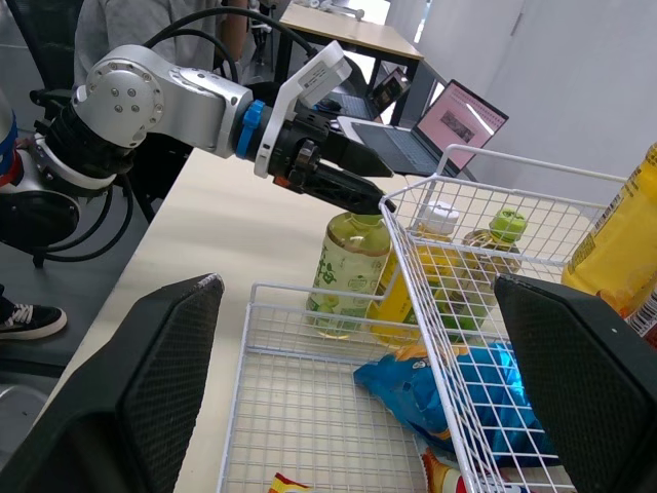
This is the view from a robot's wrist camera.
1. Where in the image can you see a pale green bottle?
349,269
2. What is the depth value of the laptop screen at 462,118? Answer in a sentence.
The range from the camera to the laptop screen at 462,118 is 116 cm.
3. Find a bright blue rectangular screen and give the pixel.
I can't tell, because I don't see any bright blue rectangular screen.
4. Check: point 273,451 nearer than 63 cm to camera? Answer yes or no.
Yes
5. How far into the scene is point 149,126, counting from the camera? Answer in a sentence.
The distance between the lens and point 149,126 is 31 cm.
